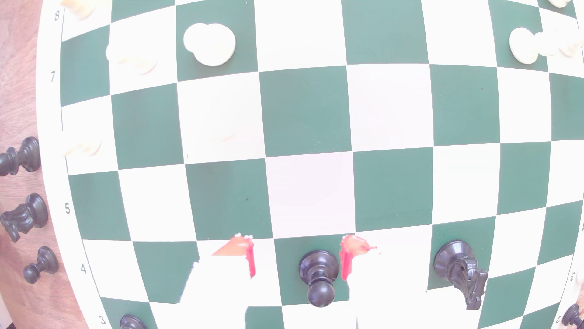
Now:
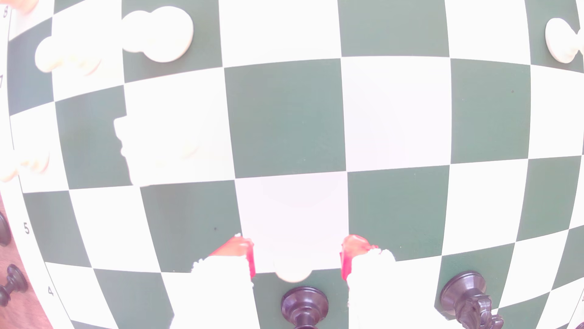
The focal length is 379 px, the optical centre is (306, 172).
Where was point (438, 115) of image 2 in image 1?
[421, 108]
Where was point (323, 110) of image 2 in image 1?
[333, 104]
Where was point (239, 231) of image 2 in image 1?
[267, 201]
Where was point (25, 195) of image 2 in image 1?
[70, 177]
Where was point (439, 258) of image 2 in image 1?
[430, 226]
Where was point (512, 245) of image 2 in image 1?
[493, 218]
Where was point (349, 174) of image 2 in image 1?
[354, 153]
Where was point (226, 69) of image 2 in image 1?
[261, 73]
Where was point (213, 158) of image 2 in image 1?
[248, 141]
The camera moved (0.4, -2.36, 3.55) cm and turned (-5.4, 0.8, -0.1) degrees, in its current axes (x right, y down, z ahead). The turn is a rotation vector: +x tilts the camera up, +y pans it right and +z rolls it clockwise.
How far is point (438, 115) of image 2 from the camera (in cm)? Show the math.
Match in image 1: (421, 108)
Lens distortion: too large to triangulate
Estimated depth: about 12.0 cm
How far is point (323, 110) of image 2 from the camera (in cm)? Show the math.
Match in image 1: (333, 104)
Lens distortion: small
With the camera's turn undone = (333, 104) rotated by (5.4, -0.8, 0.1) degrees = (328, 67)
Disparity in y = 67 - 110 = -43 px
Pixels from centre = 67 - 172 = -105 px
Depth = (focal length * move down - pixels from centre * move ahead) / disparity = (379 * (-2.36) - (-105) * 3.55) / (-43) = (-894.44 - (-372.75)) / (-43) = -521.69 / (-43) = 12.1 cm
